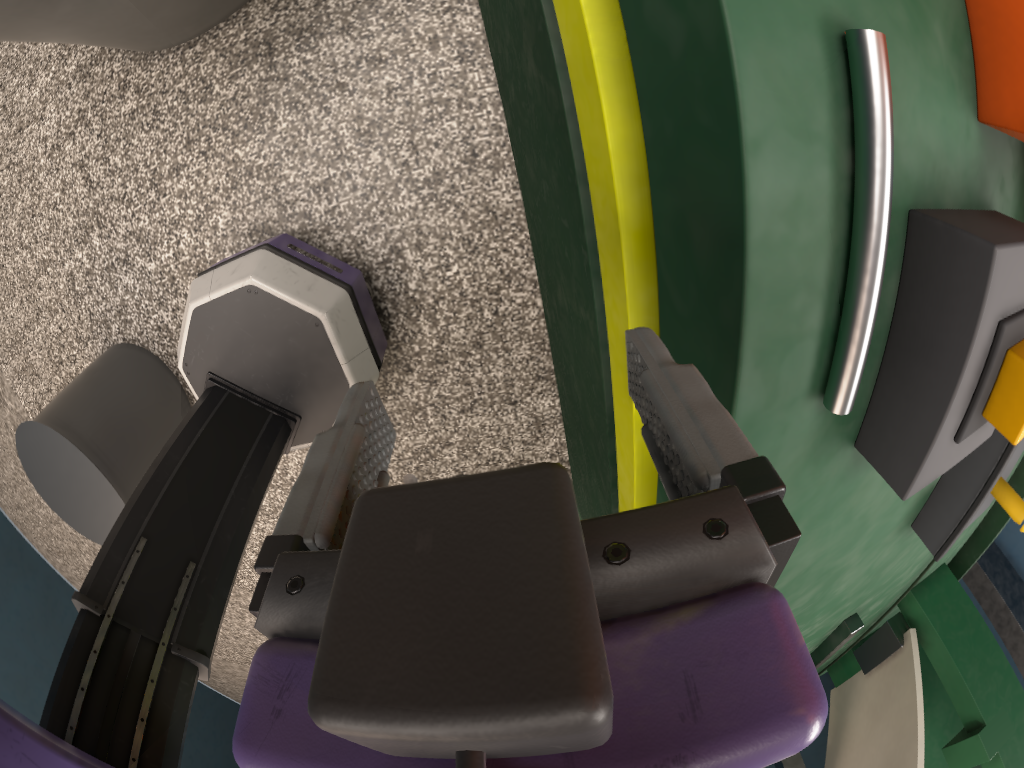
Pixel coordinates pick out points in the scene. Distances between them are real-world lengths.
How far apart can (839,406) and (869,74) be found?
13.9 cm

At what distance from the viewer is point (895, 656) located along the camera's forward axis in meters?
0.52

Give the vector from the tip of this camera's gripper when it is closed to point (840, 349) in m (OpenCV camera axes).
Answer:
(0.143, -0.015, -0.017)

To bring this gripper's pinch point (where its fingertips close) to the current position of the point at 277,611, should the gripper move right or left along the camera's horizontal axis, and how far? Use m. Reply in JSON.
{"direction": "left", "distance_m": 0.041}

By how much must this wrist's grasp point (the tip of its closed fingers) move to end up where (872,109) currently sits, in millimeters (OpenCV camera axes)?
(126, -94, -75)

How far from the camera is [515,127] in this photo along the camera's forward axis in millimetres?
584

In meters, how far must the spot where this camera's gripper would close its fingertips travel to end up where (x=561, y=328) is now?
0.54

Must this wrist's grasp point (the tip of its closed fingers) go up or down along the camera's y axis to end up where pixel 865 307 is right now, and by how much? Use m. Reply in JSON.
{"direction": "up", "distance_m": 0.031}

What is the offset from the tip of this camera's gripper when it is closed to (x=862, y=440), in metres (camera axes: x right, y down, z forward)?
(0.204, 0.032, 0.023)

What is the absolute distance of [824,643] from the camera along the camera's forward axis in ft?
1.64

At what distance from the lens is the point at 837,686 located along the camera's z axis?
0.74m

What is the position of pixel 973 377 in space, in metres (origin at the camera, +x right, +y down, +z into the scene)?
(0.208, -0.003, 0.107)

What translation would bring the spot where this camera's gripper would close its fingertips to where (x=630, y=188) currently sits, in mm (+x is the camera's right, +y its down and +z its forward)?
(78, -124, 81)

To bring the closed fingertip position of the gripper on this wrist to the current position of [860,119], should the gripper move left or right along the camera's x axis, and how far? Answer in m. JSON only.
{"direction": "right", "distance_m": 0.124}

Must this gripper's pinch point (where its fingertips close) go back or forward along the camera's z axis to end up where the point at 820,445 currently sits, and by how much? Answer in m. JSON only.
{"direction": "forward", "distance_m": 0.025}

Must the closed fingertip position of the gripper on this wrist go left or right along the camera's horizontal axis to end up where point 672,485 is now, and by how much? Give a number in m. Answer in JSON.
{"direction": "right", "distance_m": 0.050}

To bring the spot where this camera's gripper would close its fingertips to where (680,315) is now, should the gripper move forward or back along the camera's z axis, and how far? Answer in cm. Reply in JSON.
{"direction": "forward", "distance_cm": 3.4}

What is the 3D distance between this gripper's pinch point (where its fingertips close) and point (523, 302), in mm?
925

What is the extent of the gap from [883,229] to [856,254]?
0.02m
